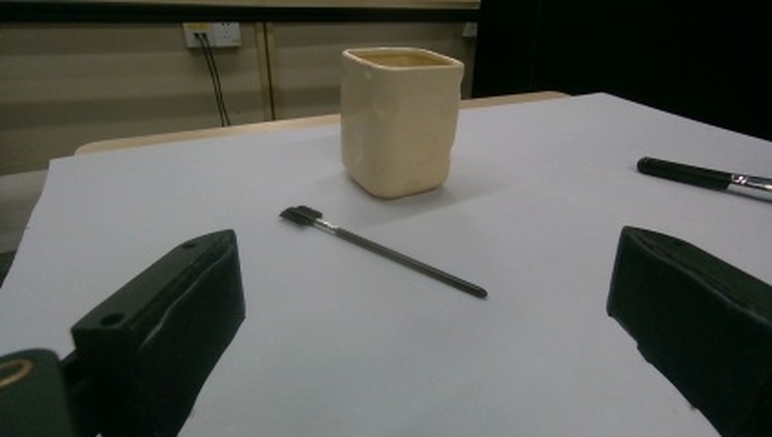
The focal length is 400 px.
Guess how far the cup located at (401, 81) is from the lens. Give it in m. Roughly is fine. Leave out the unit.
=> 0.28
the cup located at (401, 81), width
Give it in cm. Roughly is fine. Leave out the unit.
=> 10
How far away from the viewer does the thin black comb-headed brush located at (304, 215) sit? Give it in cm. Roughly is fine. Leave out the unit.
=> 30
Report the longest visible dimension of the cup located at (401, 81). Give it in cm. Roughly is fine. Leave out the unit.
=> 13
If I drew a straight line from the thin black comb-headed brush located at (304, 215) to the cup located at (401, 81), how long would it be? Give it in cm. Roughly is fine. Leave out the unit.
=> 12
